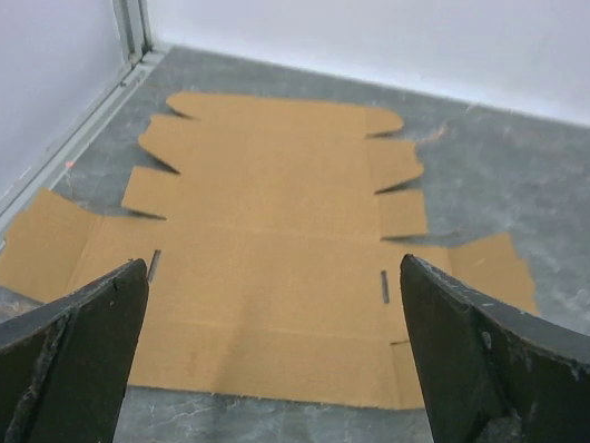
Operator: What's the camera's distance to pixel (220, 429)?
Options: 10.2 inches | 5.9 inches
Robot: 10.2 inches
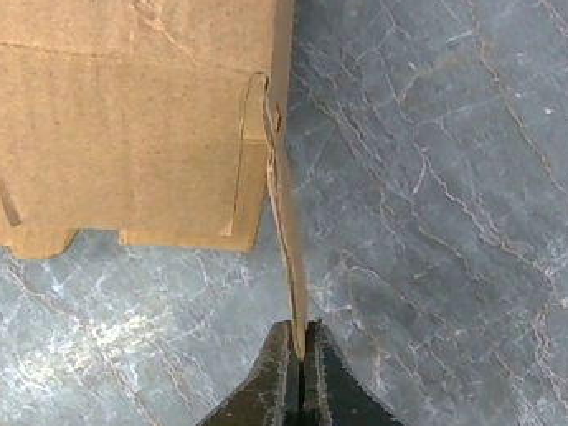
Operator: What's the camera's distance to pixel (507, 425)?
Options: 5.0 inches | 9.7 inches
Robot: 9.7 inches
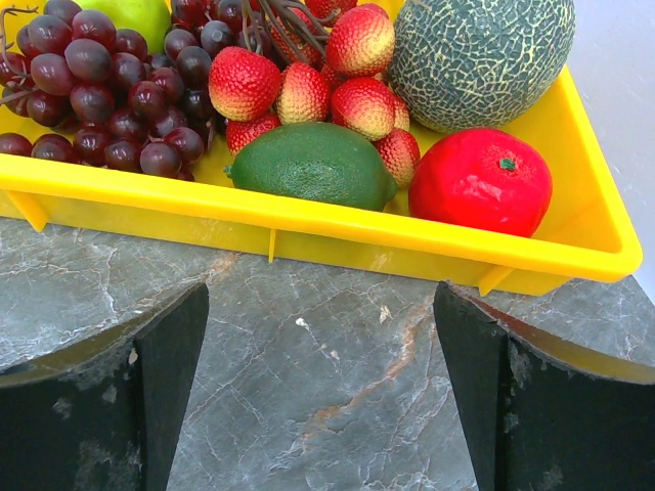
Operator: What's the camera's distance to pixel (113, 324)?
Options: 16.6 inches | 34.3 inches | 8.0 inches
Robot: 8.0 inches
